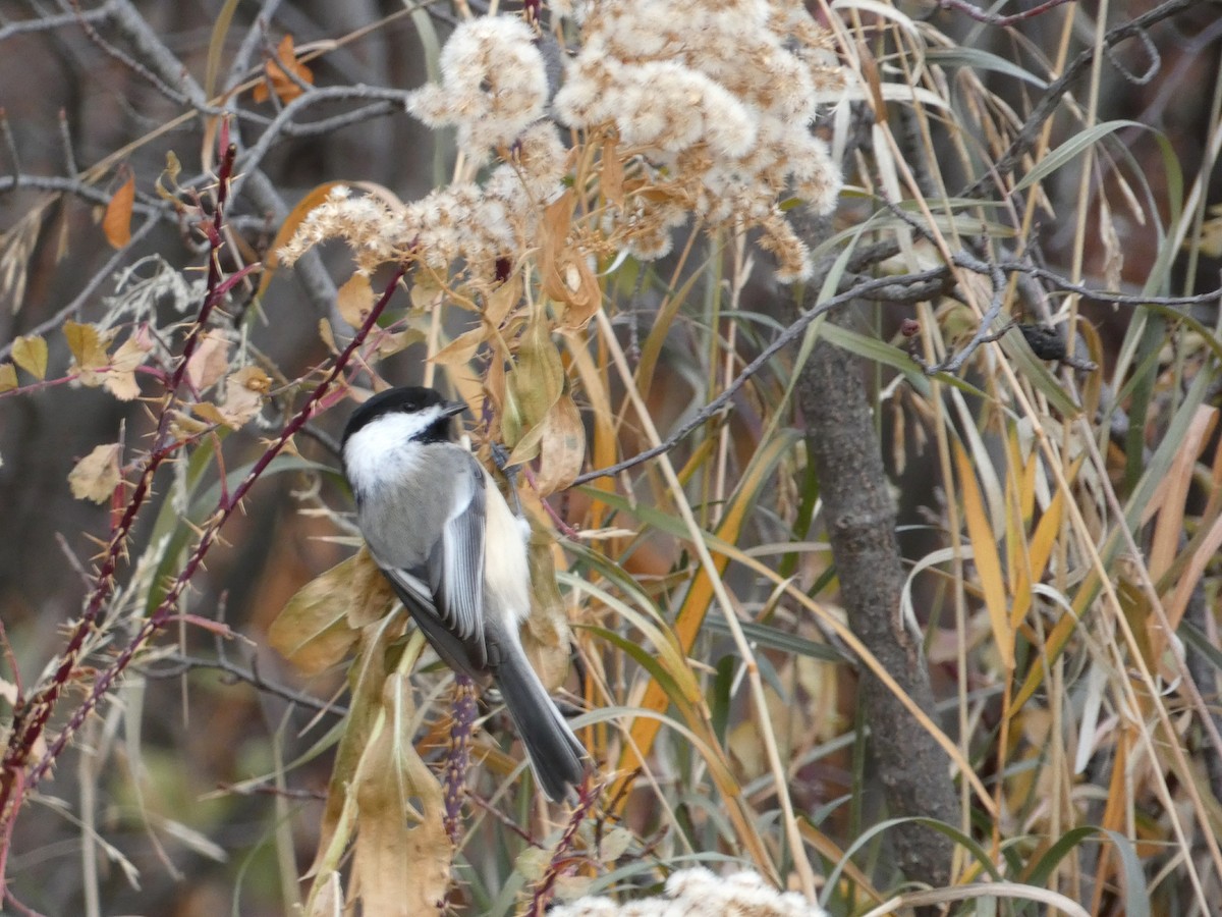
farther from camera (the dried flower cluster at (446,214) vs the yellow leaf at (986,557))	the yellow leaf
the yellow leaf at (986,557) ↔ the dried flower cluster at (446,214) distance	21 centimetres
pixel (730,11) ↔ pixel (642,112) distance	4 centimetres
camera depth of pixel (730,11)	51 centimetres
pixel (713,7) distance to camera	52 centimetres
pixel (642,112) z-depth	50 centimetres
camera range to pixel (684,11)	52 centimetres
